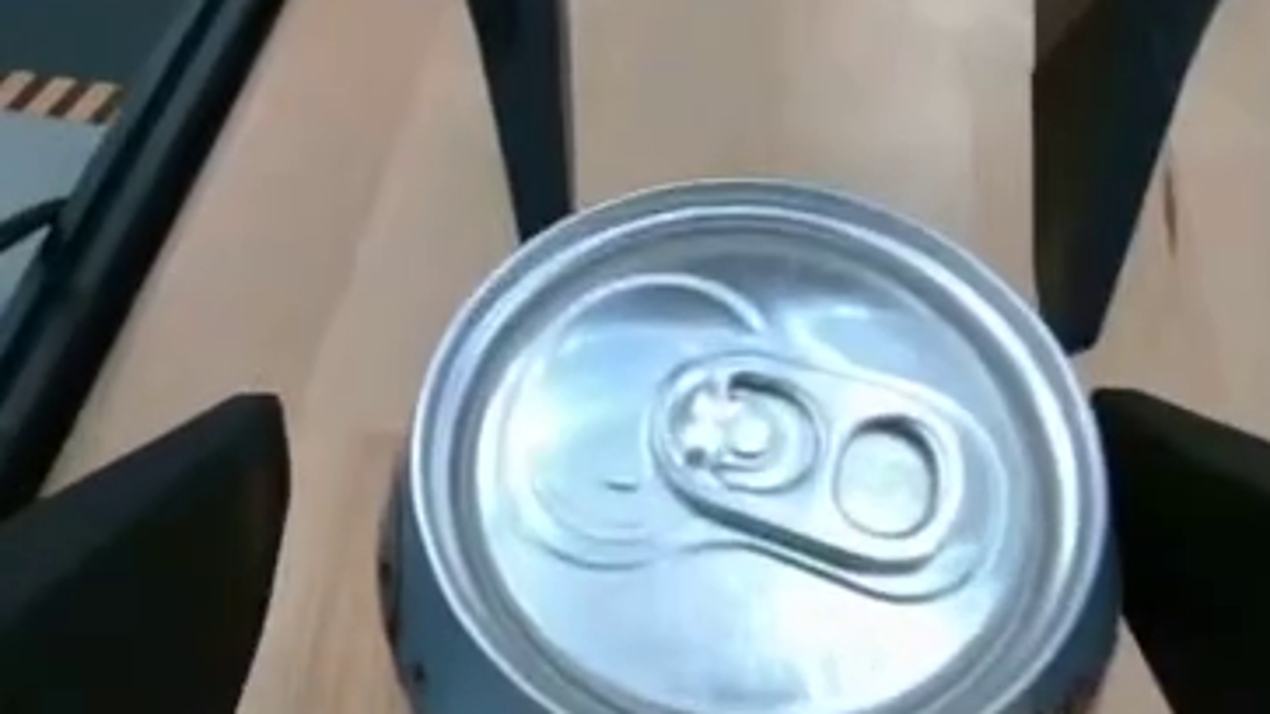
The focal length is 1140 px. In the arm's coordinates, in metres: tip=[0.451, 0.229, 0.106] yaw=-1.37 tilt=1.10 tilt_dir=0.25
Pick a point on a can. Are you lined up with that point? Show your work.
Can: pixel (746, 582)
Spot straight below the gripper: (686, 450)
Gap right in the picture ≈ 0.004 m
Gap up in the picture ≈ -0.020 m
Picture right, in the arm's axes = (cos(yaw), sin(yaw)) = (cos(-1.37), sin(-1.37)) = (0.199, -0.980)
Picture up, in the arm's axes = (-sin(yaw), cos(yaw)) = (0.980, 0.199)
Move = gap right * picture right + gap up * picture up = 0.004 * (0.199, -0.980) + (-0.020) * (0.980, 0.199) = (-0.019, -0.008) m
Target = tip + move = (0.451, 0.229) + (-0.019, -0.008) = (0.432, 0.221) m
Distance to move = sqrt((-0.019)^2 + (-0.008)^2) = 0.021 m
Lined up (within 0.02 m)? 0.021 >= 0.02, so no
